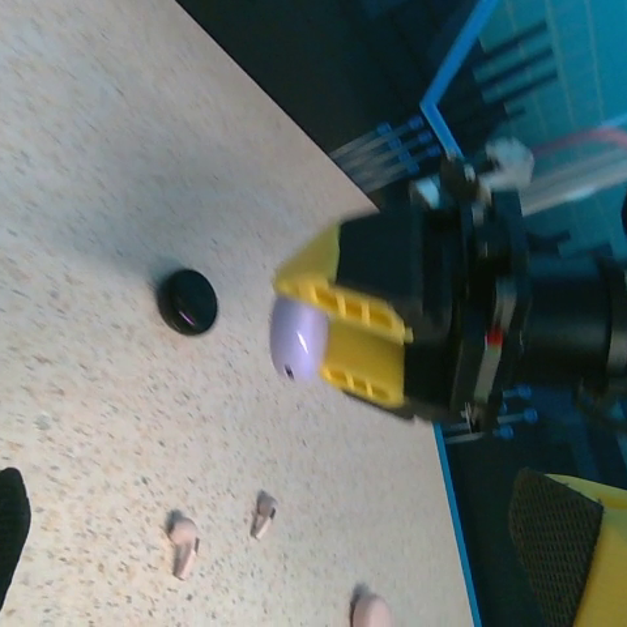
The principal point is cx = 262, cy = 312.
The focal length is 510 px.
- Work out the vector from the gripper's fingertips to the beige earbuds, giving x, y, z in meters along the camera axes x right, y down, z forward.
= [-0.048, 0.102, 0.208]
